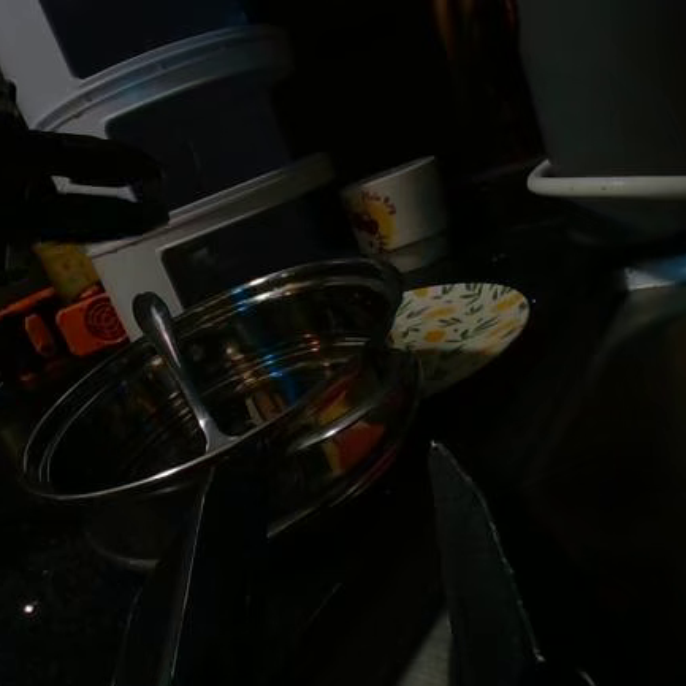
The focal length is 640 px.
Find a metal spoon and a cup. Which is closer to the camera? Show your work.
Metal spoon: at (152, 312), depth ≈ 24.5 cm
Cup: at (395, 209), depth ≈ 52.0 cm
Compare the depths: 24.5 < 52.0
Closer to the camera: metal spoon
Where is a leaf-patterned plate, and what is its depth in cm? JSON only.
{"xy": [458, 325], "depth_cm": 37.5}
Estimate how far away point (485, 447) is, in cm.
26.9
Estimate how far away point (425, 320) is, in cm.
40.2
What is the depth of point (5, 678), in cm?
20.9
